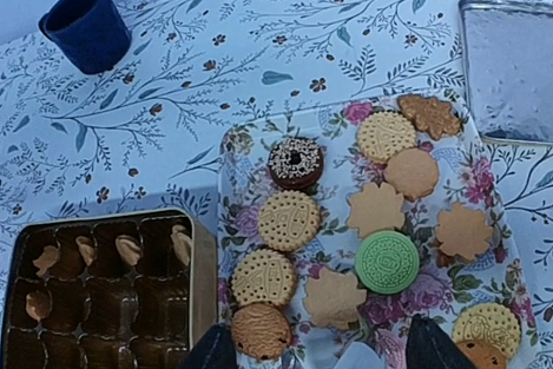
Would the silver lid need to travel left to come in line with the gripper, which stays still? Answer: yes
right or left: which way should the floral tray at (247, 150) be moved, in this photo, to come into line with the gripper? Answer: right
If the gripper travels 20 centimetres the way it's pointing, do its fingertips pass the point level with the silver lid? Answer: no
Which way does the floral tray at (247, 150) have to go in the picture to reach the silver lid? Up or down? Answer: up
